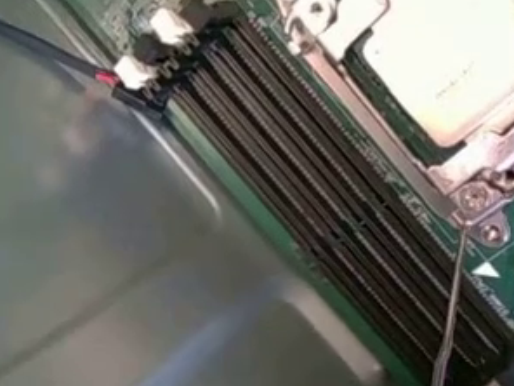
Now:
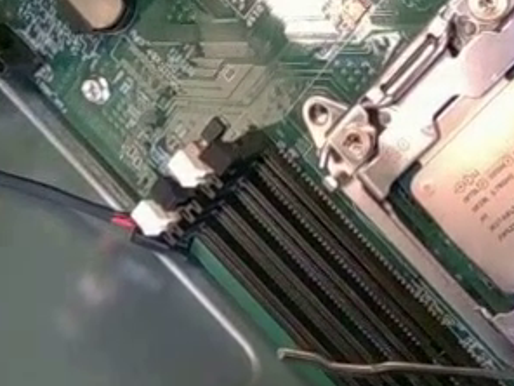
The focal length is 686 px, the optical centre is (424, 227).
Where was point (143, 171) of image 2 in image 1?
[123, 37]
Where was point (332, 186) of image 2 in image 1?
[295, 53]
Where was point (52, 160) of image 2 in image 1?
[41, 21]
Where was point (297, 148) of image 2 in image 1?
[265, 19]
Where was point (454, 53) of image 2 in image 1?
out of view
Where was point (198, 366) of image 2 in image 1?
[169, 207]
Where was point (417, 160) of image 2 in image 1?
[370, 27]
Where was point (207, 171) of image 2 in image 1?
[186, 29]
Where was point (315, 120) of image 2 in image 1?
out of view
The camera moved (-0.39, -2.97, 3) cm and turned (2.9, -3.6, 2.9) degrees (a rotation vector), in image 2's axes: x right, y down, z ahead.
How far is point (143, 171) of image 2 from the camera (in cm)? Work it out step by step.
In image 1: (123, 37)
Lens distortion: small
Corrected for the turn = (123, 37) rotated by (-2.9, 3.6, -2.9) degrees = (168, 92)
Disparity in y = 92 - 171 = -79 px
Pixels from centre = 92 - 227 = -135 px
Depth = (focal length * move down - pixels from centre * move ahead) / disparity = (686 * (-2.97) - (-135) * 3) / (-79) = (-2037.42 - (-405)) / (-79) = -1632.42 / (-79) = 20.7 cm
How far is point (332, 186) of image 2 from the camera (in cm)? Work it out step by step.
In image 1: (295, 53)
Lens distortion: small
Corrected for the turn = (295, 53) rotated by (-2.9, 3.6, -2.9) degrees = (333, 97)
Disparity in y = 97 - 186 = -89 px
Pixels from centre = 97 - 227 = -130 px
Depth = (focal length * move down - pixels from centre * move ahead) / disparity = (686 * (-2.97) - (-130) * 3) / (-89) = (-2037.42 - (-390)) / (-89) = -1647.42 / (-89) = 18.5 cm
